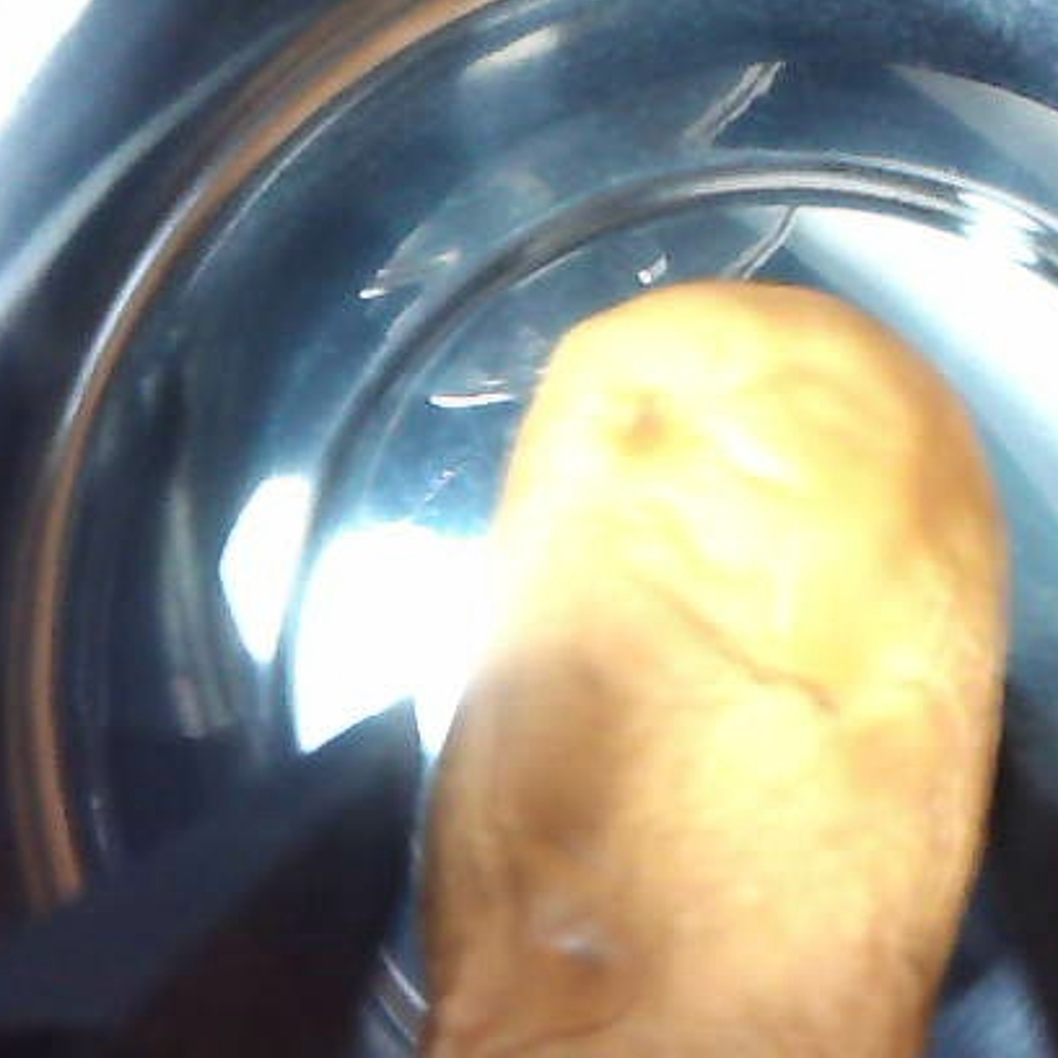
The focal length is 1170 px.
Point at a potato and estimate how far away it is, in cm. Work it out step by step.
Location: (711, 797)
Endpoints: (486, 663), (998, 699)
Size in the image = √((998 - 486)² + (699 - 663)²) = 513 px
Physical size ≈ 4.5 cm
Depth = focal length · physical size / size in the image = 1170 · 4.5 / 513 = 10.3 cm
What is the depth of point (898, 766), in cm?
9.6
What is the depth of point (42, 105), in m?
0.123
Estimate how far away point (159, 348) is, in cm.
15.2
